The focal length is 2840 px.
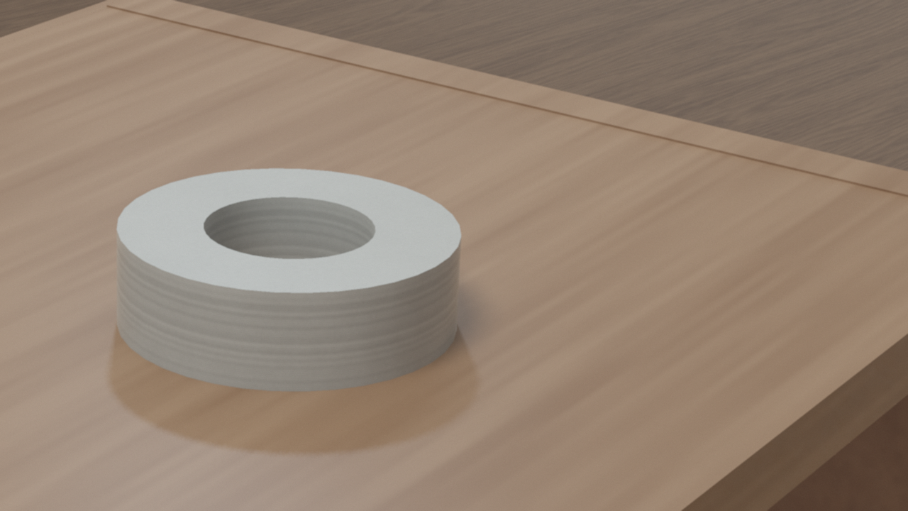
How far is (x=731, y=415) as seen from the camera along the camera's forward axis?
0.504 m

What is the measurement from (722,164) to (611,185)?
0.100 ft

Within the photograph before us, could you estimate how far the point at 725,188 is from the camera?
61.3cm

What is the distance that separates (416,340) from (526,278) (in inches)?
2.05

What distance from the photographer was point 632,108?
660mm

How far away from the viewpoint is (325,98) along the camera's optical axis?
2.159ft

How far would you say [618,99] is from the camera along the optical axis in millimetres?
3764

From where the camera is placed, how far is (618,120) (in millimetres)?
651

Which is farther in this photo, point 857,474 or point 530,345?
point 857,474

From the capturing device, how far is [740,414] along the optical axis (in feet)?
1.655

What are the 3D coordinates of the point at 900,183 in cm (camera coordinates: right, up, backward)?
(9.8, 1.6, -62.0)

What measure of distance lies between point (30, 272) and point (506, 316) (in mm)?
93

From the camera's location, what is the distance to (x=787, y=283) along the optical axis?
1.849 feet

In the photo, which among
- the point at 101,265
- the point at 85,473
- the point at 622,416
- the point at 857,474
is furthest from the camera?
the point at 857,474

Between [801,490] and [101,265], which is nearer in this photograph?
[101,265]

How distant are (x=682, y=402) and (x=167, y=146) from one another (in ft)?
0.532

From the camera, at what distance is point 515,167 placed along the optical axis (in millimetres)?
620

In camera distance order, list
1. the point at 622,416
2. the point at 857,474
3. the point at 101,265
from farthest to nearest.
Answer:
the point at 857,474, the point at 101,265, the point at 622,416

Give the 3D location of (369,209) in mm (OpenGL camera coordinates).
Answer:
(-16, 9, -538)

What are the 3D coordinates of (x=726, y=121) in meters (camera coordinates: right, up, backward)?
(0.356, 0.175, -3.699)

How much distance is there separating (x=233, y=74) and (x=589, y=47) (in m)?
3.317

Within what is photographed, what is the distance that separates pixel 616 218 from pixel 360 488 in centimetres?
14.1

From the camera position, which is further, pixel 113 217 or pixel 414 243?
pixel 113 217
